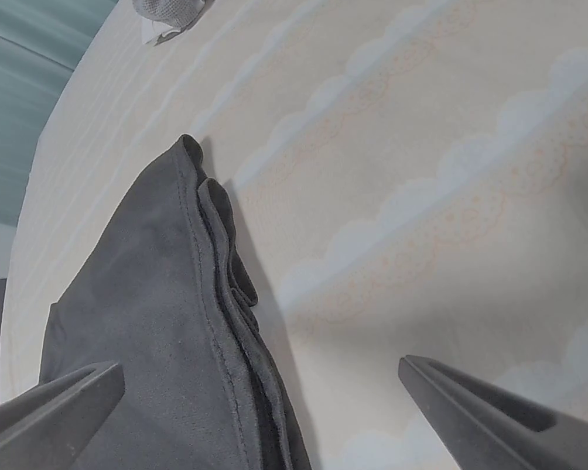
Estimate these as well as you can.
[request] What distance separates the surface at [71, 16] from the surface at [164, 394]?
[reply] About 167.9 centimeters apart.
[request] Estimate the distance between the camera and the surface at [262, 349].
[reply] That's 13.3 centimeters.
[request] What is the Euclidean distance between the surface at [116, 120] and the surface at [262, 349]?
[reply] Around 37.7 centimeters.
[request] Give me the range from the camera to the surface at [116, 120].
[reply] Somewhere near 35.2 centimeters.
